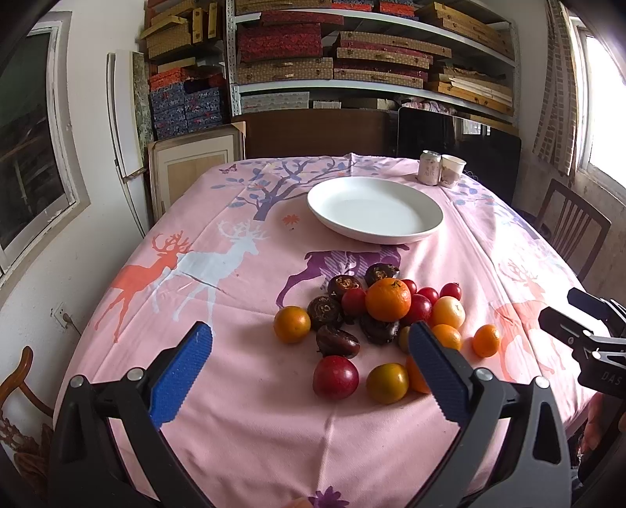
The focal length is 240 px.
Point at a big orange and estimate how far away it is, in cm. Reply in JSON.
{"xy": [387, 299], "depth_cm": 21.5}
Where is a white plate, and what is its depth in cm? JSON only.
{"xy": [366, 208], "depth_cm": 46.2}
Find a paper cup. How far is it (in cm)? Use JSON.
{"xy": [453, 166], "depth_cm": 54.4}
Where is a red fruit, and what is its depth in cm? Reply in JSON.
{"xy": [335, 376], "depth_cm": 17.4}
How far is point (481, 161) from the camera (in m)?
1.152
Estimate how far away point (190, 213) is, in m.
0.465
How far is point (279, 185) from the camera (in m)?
0.577
